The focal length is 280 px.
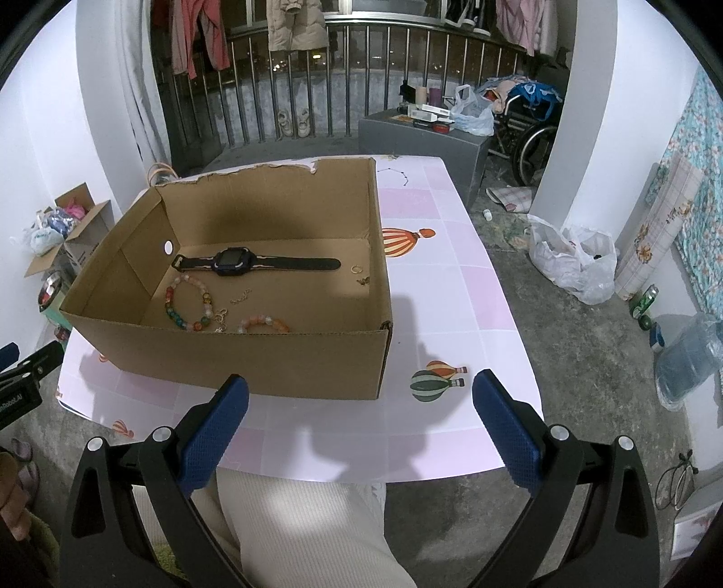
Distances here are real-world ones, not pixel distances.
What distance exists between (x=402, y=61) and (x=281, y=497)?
2.42 m

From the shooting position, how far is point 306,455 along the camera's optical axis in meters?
0.20

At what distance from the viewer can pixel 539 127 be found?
1078 mm

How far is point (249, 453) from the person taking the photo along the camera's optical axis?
7.58 inches

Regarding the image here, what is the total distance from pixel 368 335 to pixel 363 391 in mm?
86

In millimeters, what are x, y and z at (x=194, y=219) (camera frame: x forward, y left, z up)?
(326, 226, 110)

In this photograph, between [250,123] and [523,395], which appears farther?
[250,123]

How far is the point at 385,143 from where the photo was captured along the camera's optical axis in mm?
1081

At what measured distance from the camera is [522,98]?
1008mm

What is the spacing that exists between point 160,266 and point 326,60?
2151 millimetres

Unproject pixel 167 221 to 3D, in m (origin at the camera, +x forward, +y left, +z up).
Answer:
(0.320, 0.272, 0.112)

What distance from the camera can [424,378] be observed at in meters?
0.23

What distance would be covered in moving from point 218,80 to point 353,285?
7.913ft

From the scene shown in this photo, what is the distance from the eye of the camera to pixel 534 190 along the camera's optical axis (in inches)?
50.05

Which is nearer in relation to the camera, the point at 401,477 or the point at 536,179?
the point at 401,477

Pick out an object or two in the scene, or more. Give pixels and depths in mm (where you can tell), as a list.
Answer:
- multicoloured bead bracelet (185, 300)
- pink tiled table (452, 289): 303 mm
- black smartwatch (235, 262): 313 mm
- water jug (687, 362)
- open cardboard box (253, 362): 166 mm
- thin chain (239, 296)

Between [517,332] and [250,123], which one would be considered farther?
[250,123]

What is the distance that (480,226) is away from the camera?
1.19 meters
